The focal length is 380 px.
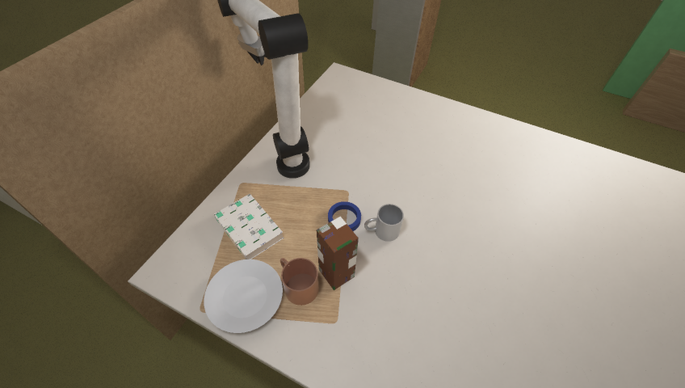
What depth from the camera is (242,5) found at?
94.8 centimetres

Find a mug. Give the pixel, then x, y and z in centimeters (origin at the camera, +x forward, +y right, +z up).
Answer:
(300, 280), at (102.3, -11.6, -23.4)

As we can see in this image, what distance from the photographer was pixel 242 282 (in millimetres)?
1015

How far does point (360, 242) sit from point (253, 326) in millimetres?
373

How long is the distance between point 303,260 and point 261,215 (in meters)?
0.23

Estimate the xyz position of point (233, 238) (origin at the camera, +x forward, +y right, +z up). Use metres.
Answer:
(1.065, -0.308, -0.127)

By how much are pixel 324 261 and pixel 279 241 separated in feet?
0.67

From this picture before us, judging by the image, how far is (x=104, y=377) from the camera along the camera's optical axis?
5.092 feet

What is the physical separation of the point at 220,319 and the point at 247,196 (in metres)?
0.38

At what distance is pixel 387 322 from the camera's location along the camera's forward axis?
0.96 metres

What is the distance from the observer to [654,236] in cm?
113.9

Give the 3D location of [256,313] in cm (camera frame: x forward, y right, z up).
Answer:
(96.4, -22.1, -30.6)

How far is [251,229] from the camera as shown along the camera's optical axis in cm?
108.4

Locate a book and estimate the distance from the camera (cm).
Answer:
[249, 226], 109.1 cm

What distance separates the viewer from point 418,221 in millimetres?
1156

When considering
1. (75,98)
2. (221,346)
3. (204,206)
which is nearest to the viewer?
(75,98)

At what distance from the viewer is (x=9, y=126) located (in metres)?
0.78

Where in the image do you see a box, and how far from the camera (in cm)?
[337,252], 85.7 cm

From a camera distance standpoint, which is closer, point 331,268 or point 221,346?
point 331,268

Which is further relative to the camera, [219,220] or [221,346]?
[221,346]
